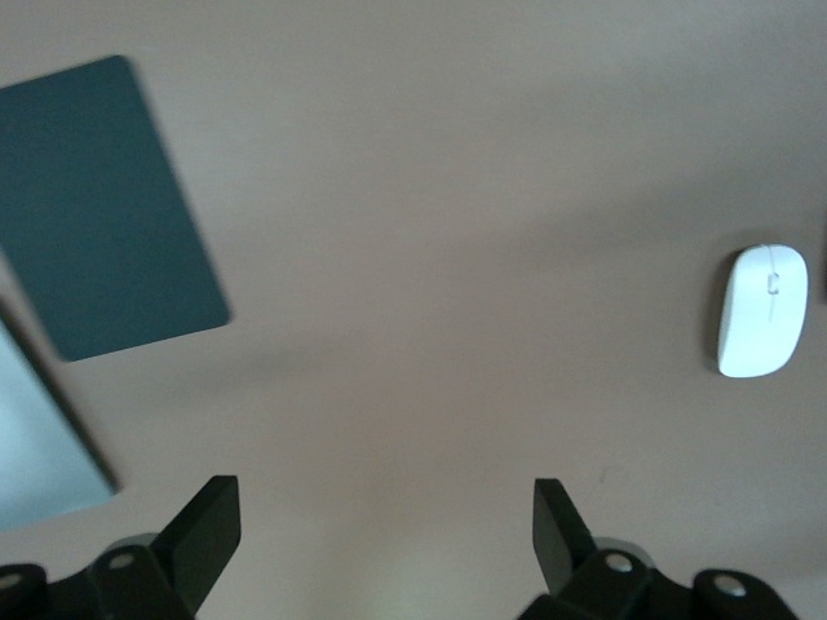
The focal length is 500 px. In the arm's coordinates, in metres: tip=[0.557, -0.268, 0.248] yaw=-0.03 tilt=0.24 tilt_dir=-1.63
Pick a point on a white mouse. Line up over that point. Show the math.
White mouse: at (765, 304)
Spot straight below the gripper: (406, 292)
Gap right in the picture ≈ 0.277 m
Gap up in the picture ≈ -0.008 m
Picture right, in the arm's axes = (cos(yaw), sin(yaw)) = (cos(-0.03), sin(-0.03)) = (1.000, -0.030)
Picture up, in the arm's axes = (-sin(yaw), cos(yaw)) = (0.030, 1.000)
Move = gap right × picture right + gap up × picture up = 0.277 × (1.000, -0.030) + (-0.008) × (0.030, 1.000) = (0.277, -0.016) m
Target = tip + move = (0.557, -0.268) + (0.277, -0.016) = (0.834, -0.284) m
Length of the move = √(0.277² + (-0.016)²) = 0.277 m
Lined up already (within 0.02 m)? 0.277 ≥ 0.02, so no
